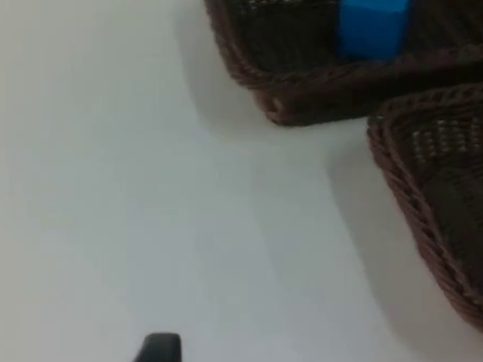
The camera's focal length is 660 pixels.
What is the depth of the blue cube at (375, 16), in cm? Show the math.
Actual span ≈ 5.4 cm
Opposite edges: (340, 11), (407, 21)
Span in pixels = √((407 − 340)² + (21 − 11)²) = 68 px
Depth = focal length × actual span / span in pixels = 660 × 5.4 / 68 = 52.4 cm
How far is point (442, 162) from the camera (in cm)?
49.4
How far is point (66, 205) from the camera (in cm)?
51.2
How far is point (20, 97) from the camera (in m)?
0.59
